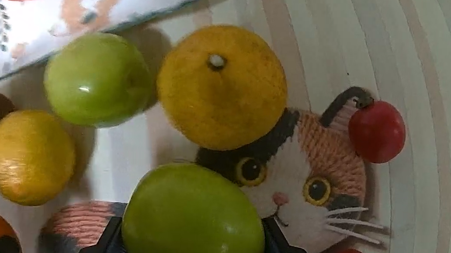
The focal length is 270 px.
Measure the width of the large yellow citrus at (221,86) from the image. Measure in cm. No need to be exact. Approximately 5 cm.
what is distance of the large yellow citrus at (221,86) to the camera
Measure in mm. Approximately 94 mm.
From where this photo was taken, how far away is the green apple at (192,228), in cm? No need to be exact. Approximately 9 cm.
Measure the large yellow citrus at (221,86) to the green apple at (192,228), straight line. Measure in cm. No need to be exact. Approximately 5 cm.
